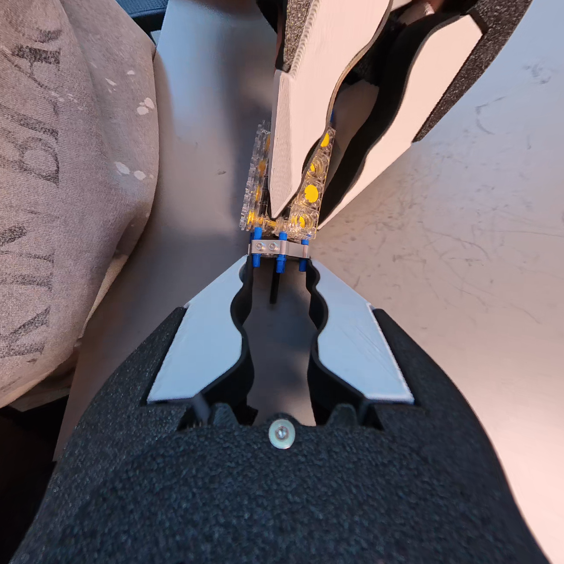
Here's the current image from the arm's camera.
1. Say whether the black rod at column 273, row 287 sits closer to the lens than the point at column 119, row 277 does. Write 1 for yes and 0 for no.
1
2. Depth reading at the point at column 218, row 1 (cm)?
19.7 cm.
3. How much is the distance from the point at column 86, row 175 to the black rod at column 273, row 287 (cm)?
13.2 cm.
4. Straight-line distance, the point at column 218, row 1 to the point at column 119, row 277 (cm)?
24.3 cm.
5. At what distance from the camera does the point at column 86, row 175 appear (cm)?
14.3 cm.
6. what depth is the point at column 488, row 32 at
[cm]
9.2 cm.
7. Find the depth of the point at column 107, row 342. [cm]
18.5 cm.
